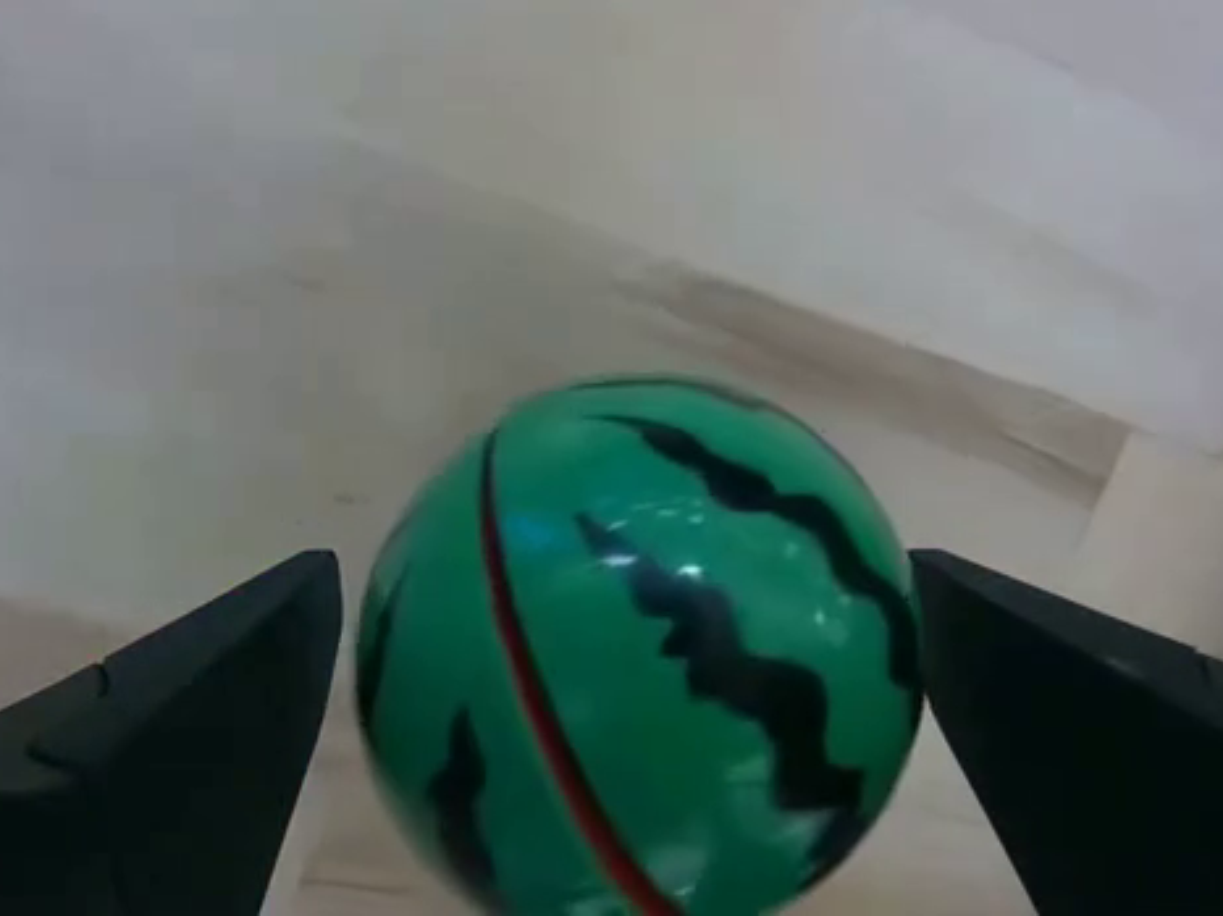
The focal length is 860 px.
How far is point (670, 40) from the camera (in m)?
0.11
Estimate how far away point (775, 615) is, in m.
0.07
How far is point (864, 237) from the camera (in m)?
0.12
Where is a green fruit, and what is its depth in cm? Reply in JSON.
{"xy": [641, 615], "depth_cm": 7.3}
